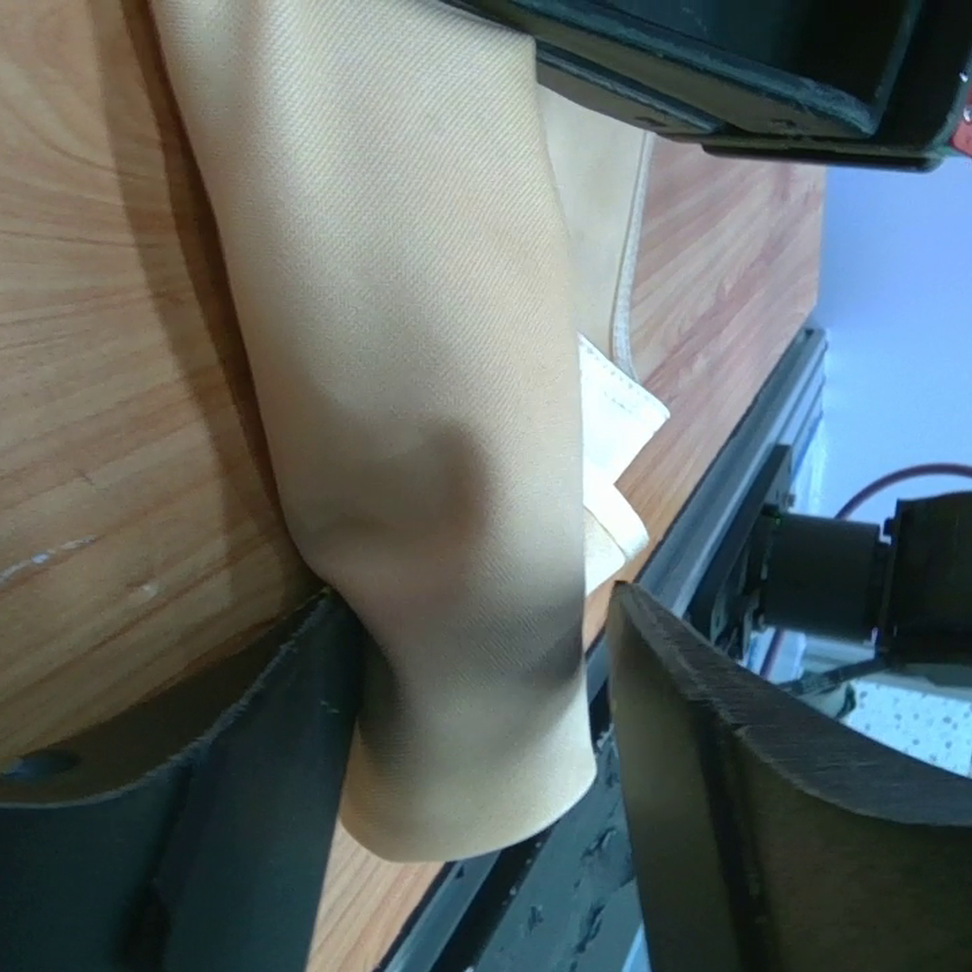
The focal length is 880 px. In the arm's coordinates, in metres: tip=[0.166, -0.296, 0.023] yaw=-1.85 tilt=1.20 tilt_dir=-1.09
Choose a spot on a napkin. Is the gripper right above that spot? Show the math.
Napkin: at (416, 305)
Where the gripper would land: (476, 606)
Offset right in the image ≈ -0.027 m
Offset up in the image ≈ 0.050 m
Image right, in the arm's axes = (cos(yaw), sin(yaw)) = (cos(-1.85), sin(-1.85)) = (-0.276, -0.961)
Image up, in the arm's axes = (-sin(yaw), cos(yaw)) = (0.961, -0.276)
Move = offset right × image right + offset up × image up = -0.027 × (-0.276, -0.961) + 0.050 × (0.961, -0.276) = (0.056, 0.012) m
Goal = tip + move = (0.166, -0.296) + (0.056, 0.012) = (0.222, -0.284) m
Length of the move = √(0.056² + 0.012²) = 0.057 m
Lined up (within 0.02 m)? 0.057 ≥ 0.02, so no
